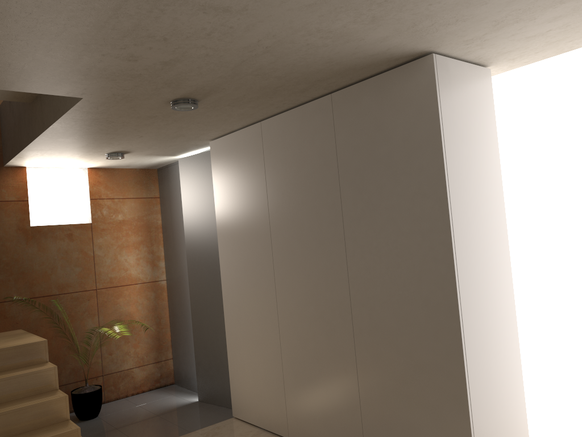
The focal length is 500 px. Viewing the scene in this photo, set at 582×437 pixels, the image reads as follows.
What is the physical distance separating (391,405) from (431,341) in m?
0.54

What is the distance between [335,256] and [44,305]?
115 inches

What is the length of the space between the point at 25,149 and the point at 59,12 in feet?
8.99

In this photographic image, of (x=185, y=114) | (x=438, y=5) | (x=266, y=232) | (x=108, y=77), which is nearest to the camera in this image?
(x=438, y=5)

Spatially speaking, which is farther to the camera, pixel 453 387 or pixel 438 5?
pixel 453 387

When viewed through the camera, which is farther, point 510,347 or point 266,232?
point 266,232

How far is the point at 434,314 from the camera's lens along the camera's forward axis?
9.20 ft

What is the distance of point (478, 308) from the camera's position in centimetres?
281

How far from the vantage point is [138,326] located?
566cm

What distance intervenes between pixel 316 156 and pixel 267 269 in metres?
1.04

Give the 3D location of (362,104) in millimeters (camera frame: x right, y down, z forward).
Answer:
(448, -706, 3139)

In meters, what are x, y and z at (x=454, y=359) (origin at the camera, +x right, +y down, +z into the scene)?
(0.88, 0.76, 2.72)

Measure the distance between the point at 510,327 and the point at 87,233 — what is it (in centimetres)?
425

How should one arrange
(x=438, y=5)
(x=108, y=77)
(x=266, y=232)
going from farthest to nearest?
(x=266, y=232), (x=108, y=77), (x=438, y=5)

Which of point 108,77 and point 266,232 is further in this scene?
point 266,232

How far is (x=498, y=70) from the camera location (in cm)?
322

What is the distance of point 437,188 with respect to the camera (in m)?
2.75

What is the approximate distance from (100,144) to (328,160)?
2.14 metres

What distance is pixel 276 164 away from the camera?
151 inches

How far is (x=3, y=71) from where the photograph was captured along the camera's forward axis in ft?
8.15

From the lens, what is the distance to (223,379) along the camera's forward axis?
489 cm

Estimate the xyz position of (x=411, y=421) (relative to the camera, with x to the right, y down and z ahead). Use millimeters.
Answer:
(710, 1194, 2962)

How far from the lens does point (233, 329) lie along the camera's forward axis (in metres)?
4.42
